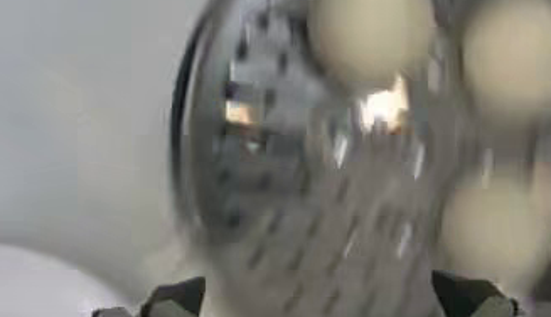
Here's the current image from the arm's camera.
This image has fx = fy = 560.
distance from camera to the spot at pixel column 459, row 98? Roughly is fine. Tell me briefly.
Looks like 14 inches.

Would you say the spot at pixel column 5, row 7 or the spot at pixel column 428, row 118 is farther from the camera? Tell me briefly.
The spot at pixel column 5, row 7, it's more distant.

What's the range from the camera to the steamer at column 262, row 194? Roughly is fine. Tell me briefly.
Depth: 13 inches.

